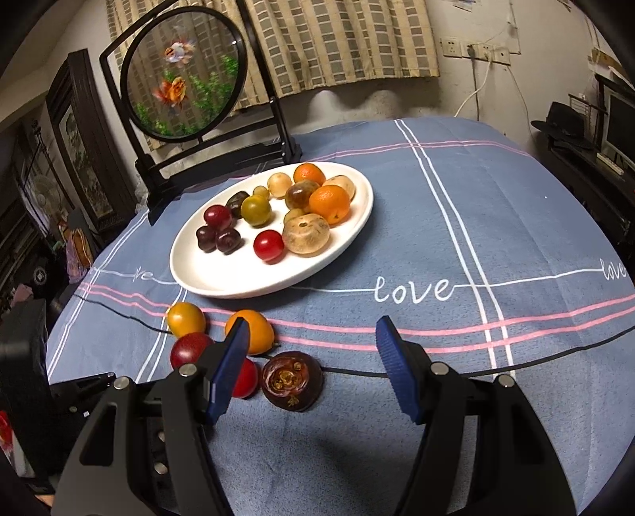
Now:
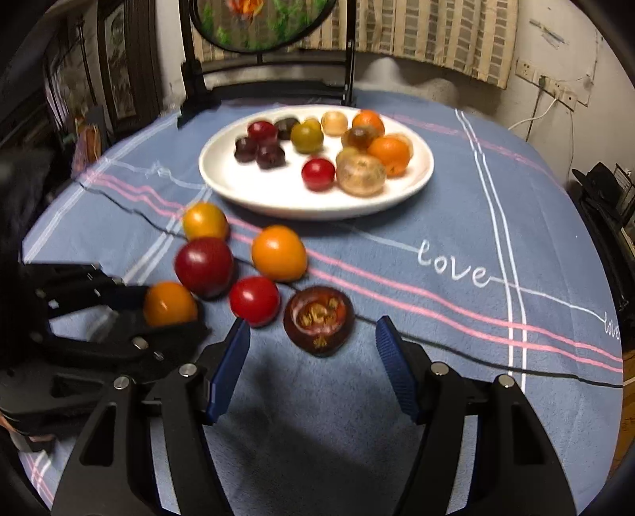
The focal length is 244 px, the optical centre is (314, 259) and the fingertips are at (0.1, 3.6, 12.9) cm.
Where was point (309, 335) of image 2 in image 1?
[282, 397]
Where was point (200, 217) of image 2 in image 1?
[178, 317]
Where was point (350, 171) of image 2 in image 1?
[293, 235]
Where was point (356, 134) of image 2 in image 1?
[295, 194]
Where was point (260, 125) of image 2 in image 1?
[213, 210]
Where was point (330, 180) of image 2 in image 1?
[280, 248]
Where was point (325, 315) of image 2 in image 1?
[292, 377]
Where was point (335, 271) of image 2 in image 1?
[301, 333]
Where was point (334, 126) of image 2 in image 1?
[278, 189]
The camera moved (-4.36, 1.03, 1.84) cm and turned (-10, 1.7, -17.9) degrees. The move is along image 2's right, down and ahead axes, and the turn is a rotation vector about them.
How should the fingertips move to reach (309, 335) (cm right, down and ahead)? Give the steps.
In image 1: (282, 397)
Lens distortion: too large to triangulate
Depth ~ 12.9 cm
Right of the camera ~ -0.3 cm
Down from the camera ~ 4.2 cm
Offset = (right, down, depth) - fingertips = (-0.3, 4.2, 12.9) - (0.1, 3.6, 12.9) = (-0.4, 0.6, 0.0) cm
Would closing now pinch that exact spot? yes
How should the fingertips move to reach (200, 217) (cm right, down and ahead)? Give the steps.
In image 1: (178, 317)
Lens distortion: too large to triangulate
Depth ~ 17.0 cm
Right of the camera ~ -8.7 cm
Down from the camera ~ -3.2 cm
Offset = (right, down, depth) - fingertips = (-8.7, -3.2, 17.0) - (0.1, 3.6, 12.9) = (-8.8, -6.8, 4.1) cm
Would closing now pinch that exact spot? no
